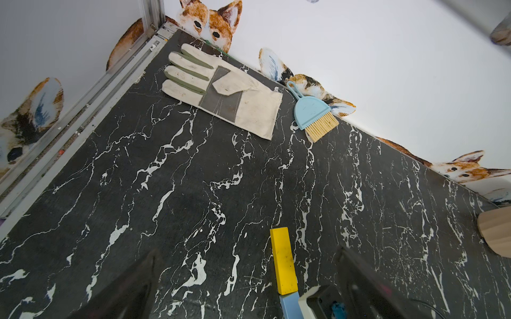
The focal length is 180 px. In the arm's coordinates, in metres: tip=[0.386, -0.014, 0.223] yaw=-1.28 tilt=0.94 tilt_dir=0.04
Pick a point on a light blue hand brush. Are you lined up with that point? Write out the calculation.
Light blue hand brush: pixel (314, 118)
Where the gripper would land if lowered vertically: (205, 247)
Offset right in the picture ≈ 0.235 m
Offset up in the picture ≈ 0.266 m
Picture right, in the arm's axes = (cos(yaw), sin(yaw)) = (cos(-1.28), sin(-1.28)) = (0.287, -0.958)
Picture up, in the arm's axes = (-sin(yaw), cos(yaw)) = (0.958, 0.287)
Move = offset right × picture right + offset up × picture up = 0.235 × (0.287, -0.958) + 0.266 × (0.958, 0.287) = (0.322, -0.149) m
Goal = tip + move = (0.386, -0.014) + (0.322, -0.149) = (0.708, -0.163) m
Distance to move = √(0.322² + (-0.149)²) = 0.355 m
Lined up (within 0.02 m)? 0.355 ≥ 0.02, so no
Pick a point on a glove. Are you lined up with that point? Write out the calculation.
Glove: pixel (205, 82)
Where the gripper would land if lowered vertically: (205, 247)
Offset right in the picture ≈ -0.032 m
Offset up in the picture ≈ 0.295 m
Picture right, in the arm's axes = (cos(yaw), sin(yaw)) = (cos(-1.28), sin(-1.28)) = (0.287, -0.958)
Picture up, in the arm's axes = (-sin(yaw), cos(yaw)) = (0.958, 0.287)
Move = offset right × picture right + offset up × picture up = -0.032 × (0.287, -0.958) + 0.295 × (0.958, 0.287) = (0.273, 0.115) m
Goal = tip + move = (0.386, -0.014) + (0.273, 0.115) = (0.659, 0.101) m
Distance to move = √(0.273² + 0.115²) = 0.296 m
Lined up (within 0.02 m)? 0.296 ≥ 0.02, so no
